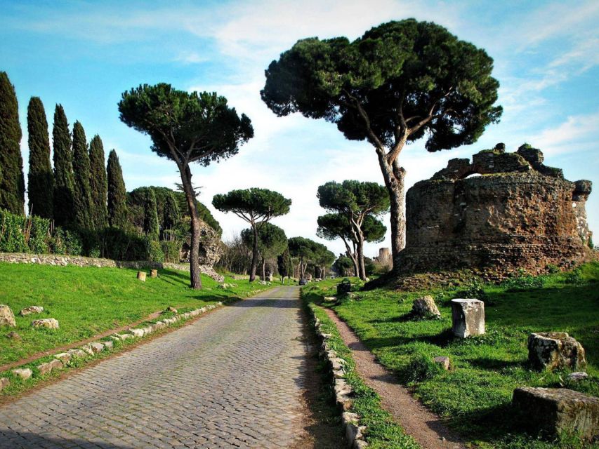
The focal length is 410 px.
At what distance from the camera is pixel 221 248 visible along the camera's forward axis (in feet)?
172

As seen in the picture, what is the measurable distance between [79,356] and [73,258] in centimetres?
1621

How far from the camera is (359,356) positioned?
8.31m

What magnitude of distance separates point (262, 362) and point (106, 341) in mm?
4095

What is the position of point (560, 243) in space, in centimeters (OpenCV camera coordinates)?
(1074, 80, 1729)

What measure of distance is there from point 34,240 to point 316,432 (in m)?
21.7

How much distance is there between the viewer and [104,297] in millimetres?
18299

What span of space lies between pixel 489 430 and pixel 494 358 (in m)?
2.94

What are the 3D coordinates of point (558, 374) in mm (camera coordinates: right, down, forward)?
(3615, 2094, 5866)

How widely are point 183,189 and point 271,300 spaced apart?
369 inches

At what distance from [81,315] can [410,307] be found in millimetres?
10625

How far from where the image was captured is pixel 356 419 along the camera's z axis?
4869 millimetres

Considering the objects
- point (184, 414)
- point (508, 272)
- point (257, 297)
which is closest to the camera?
point (184, 414)

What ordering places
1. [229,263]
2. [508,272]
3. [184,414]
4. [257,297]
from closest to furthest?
[184,414] < [508,272] < [257,297] < [229,263]

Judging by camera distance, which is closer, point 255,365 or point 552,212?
point 255,365

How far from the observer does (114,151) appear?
4065 centimetres

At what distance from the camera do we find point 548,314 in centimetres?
1042

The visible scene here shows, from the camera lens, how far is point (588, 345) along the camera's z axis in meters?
7.28

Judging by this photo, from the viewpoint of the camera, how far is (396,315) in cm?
1280

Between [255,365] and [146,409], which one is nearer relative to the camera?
[146,409]

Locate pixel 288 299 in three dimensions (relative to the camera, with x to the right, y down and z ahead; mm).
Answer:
(-727, 4775, 26459)

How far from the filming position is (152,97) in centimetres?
2500
